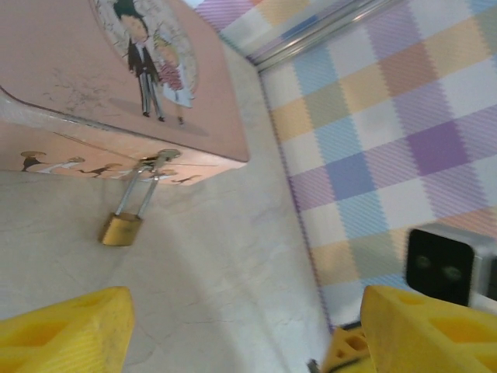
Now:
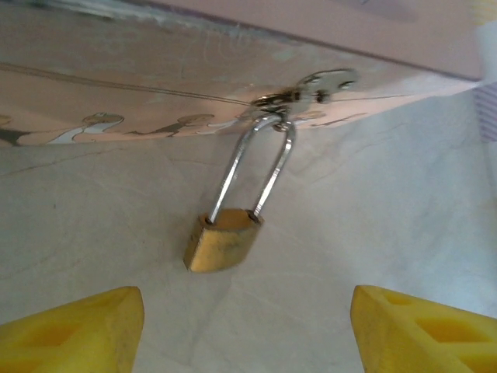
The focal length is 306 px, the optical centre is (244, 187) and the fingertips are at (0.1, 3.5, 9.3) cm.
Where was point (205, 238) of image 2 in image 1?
[113, 222]
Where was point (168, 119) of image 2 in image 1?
[102, 164]
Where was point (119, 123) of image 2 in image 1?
[80, 163]
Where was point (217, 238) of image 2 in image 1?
[120, 223]
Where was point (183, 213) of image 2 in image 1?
[99, 216]
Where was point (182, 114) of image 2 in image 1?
[109, 162]
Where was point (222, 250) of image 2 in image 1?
[121, 232]
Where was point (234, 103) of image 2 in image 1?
[132, 159]
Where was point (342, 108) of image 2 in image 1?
[184, 170]
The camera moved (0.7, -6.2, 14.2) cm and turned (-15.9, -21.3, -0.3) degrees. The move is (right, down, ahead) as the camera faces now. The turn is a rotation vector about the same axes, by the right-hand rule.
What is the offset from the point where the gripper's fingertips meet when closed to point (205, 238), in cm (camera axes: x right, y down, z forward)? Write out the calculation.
Match in image 1: (113, 222)
Lens distortion: small
Corrected for the turn = (113, 222) rotated by (15.9, 21.3, 0.3) degrees = (234, 136)
Disparity in y = 136 − 238 = -102 px
Pixels from centre = 136 − 187 = -51 px
Depth = (focal length × move down − pixels from centre × move ahead) ÷ disparity = (306 × (-6.2) − (-51) × 14.2) ÷ (-102) = (-1897.2 − (-724.2)) ÷ (-102) = -1173 ÷ (-102) = 11.5 cm
Right of the camera = (x − centre x) × depth ÷ focal length = (205 − 244) × 11.5 ÷ 306 = -1.5 cm
Down from the camera = (y − centre y) × depth ÷ focal length = (238 − 187) × 11.5 ÷ 306 = 1.9 cm
Offset = (right, down, depth) − fingertips = (-1.5, 1.9, 11.5) − (0.1, 3.5, 9.3) = (-1.6, -1.6, 2.2) cm
Between the fingers? no
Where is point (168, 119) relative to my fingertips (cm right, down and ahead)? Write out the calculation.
Match in image 1: (102, 164)
Lens distortion: small
Corrected for the turn = (102, 164) rotated by (15.9, 21.3, 0.3) degrees = (221, 80)
Disparity in x = 221 − 168 = 53 px
Pixels from centre = 221 − 244 = -23 px
Depth = (focal length × move right − pixels from centre × move ahead) ÷ disparity = (306 × 0.7 − (-23) × 14.2) ÷ 53 = (214.2 − (-326.6)) ÷ 53 = 540.8 ÷ 53 = 10.2 cm
Right of the camera = (x − centre x) × depth ÷ focal length = (168 − 244) × 10.2 ÷ 306 = -2.5 cm
Down from the camera = (y − centre y) × depth ÷ focal length = (119 − 187) × 10.2 ÷ 306 = -2.3 cm
Offset = (right, down, depth) − fingertips = (-2.5, -2.3, 10.2) − (0.1, 3.5, 9.3) = (-2.6, -5.8, 0.9) cm
Between the fingers? no
